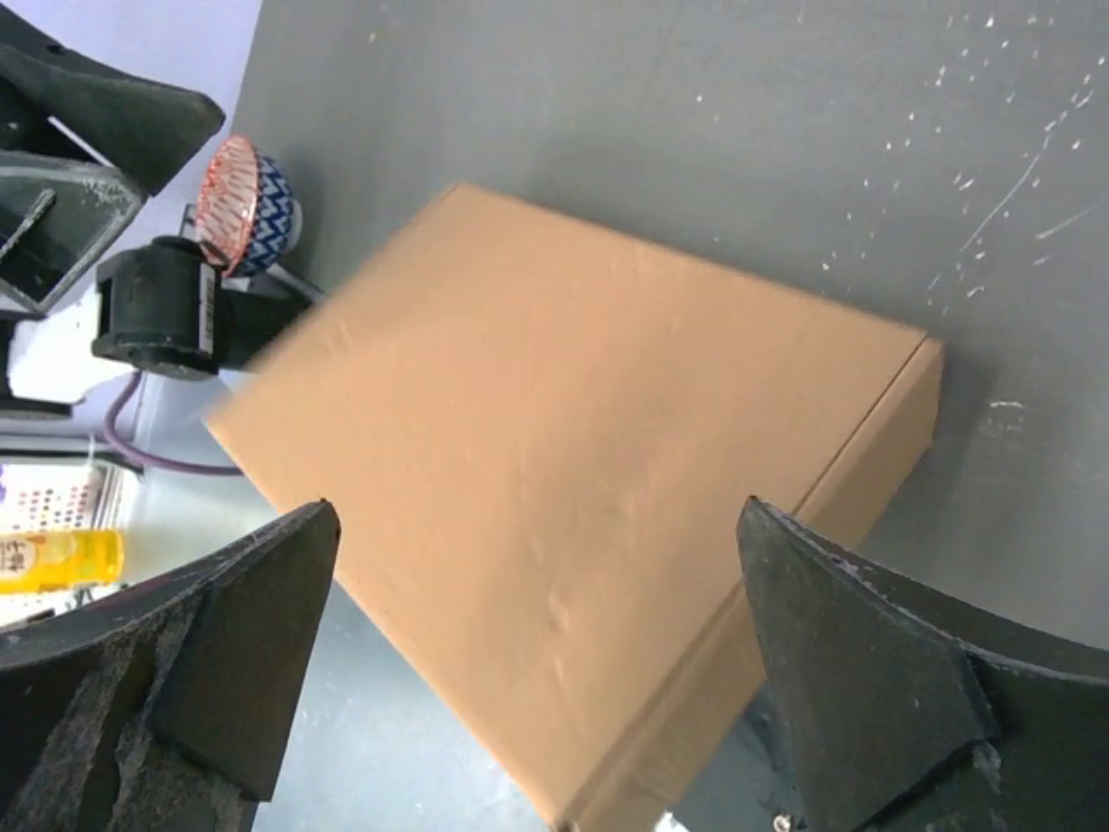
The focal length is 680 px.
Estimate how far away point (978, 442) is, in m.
0.245
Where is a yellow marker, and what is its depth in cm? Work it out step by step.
Location: (44, 562)
Edges: (59, 530), (62, 587)
Span in the image = sqrt((62 - 59)^2 + (587 - 530)^2) = 57 px
Real span: about 6.7 cm
Depth = focal length * real span / span in the image = 680 * 6.7 / 57 = 79.9 cm
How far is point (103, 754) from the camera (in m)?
0.070
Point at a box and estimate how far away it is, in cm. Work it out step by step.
Location: (541, 406)
Edges: (404, 654), (736, 273)
Span in the image = sqrt((736 - 404)^2 + (654 - 273)^2) = 505 px
Real span: about 17.5 cm
Depth = focal length * real span / span in the image = 680 * 17.5 / 505 = 23.6 cm
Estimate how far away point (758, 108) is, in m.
0.308
